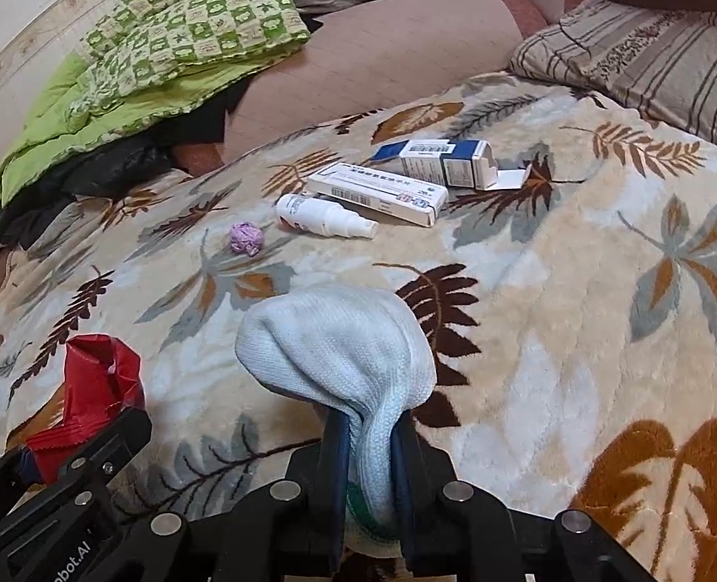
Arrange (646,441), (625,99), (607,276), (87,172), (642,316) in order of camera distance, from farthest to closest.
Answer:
1. (87,172)
2. (625,99)
3. (607,276)
4. (642,316)
5. (646,441)

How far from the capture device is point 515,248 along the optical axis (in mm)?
247

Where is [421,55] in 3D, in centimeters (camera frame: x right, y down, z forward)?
(11.2, -42.8, 60.0)

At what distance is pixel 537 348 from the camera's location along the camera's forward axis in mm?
179

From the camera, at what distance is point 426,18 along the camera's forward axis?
0.59 m

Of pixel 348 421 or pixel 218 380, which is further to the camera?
pixel 218 380

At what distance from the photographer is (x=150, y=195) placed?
0.59 meters

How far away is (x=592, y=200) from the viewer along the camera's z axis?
261mm

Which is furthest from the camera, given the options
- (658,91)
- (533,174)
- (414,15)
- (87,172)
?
(414,15)

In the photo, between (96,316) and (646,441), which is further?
(96,316)

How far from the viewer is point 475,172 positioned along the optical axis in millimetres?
311

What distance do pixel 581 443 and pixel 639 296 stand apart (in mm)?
102

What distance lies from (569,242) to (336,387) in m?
0.21

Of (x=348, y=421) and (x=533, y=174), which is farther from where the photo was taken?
(x=533, y=174)

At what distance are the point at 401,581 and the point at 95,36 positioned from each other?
1.01m

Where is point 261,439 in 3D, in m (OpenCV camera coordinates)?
(-0.049, 0.075, 0.181)

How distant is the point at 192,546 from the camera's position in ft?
0.19

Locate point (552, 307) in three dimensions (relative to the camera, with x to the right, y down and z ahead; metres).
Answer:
(0.107, 0.008, 0.196)

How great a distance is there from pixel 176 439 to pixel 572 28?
32.16 inches

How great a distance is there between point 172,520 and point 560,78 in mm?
682

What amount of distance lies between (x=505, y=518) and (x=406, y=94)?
27.24 inches

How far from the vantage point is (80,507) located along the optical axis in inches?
3.06

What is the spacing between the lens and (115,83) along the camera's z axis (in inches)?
20.70
